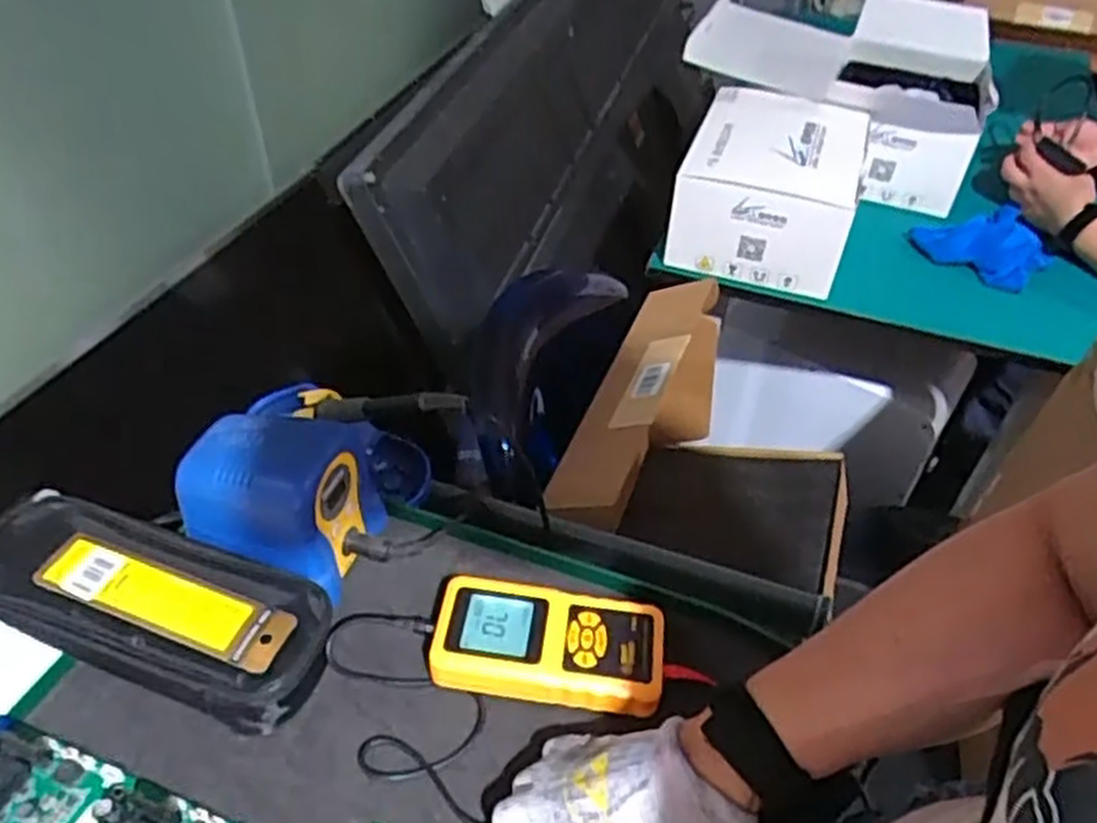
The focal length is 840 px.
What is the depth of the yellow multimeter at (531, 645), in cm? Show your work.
Endpoints: (433, 628), (664, 663)
True span ≈ 14.8 cm
Apparent span = √((664 - 433)² + (663 - 628)²) = 234 px
Distance from the camera = focal length × true span / apparent span = 840 × 14.8 / 234 = 53.1 cm
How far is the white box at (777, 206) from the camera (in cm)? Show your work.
Endpoints: (787, 96), (746, 284)
True span ≈ 23.7 cm
Apparent span = √((787 - 746)² + (284 - 96)²) = 192 px
Distance from the camera = focal length × true span / apparent span = 840 × 23.7 / 192 = 103.7 cm
